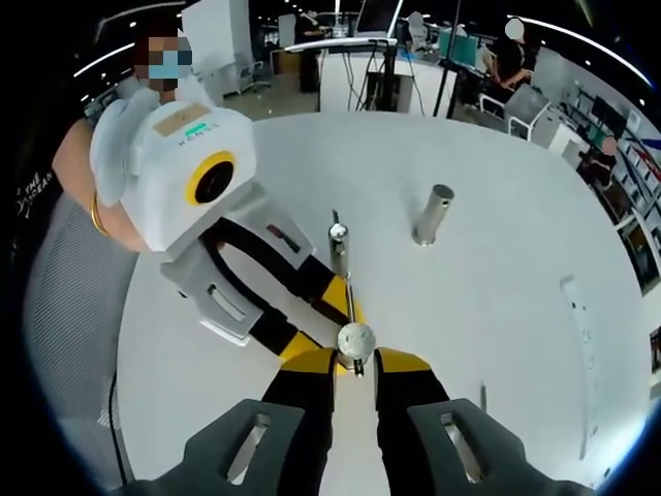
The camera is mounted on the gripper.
nearer the camera? pixel x=523, y=196 or pixel x=344, y=396
Format: JSON
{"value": "pixel x=344, y=396"}
In three-dimensional space, how far apart are pixel x=264, y=99 and pixel x=344, y=396 in inches? A rough figure will do. Format: JSON
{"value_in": 143}
Which is at a greater distance from the camera, pixel x=449, y=284 or pixel x=248, y=231? Format: JSON
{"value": "pixel x=449, y=284"}
Let me know the depth of pixel x=264, y=99. (Unit: inches) A rough figure will do. Format: JSON
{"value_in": 102}
Judging from the image, how far is pixel x=449, y=284 from pixel x=396, y=70 in inches? A rough figure will do. Format: JSON
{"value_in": 77}
Please verify whether the lens is less than 40 in from pixel x=396, y=70. Format: JSON
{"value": false}
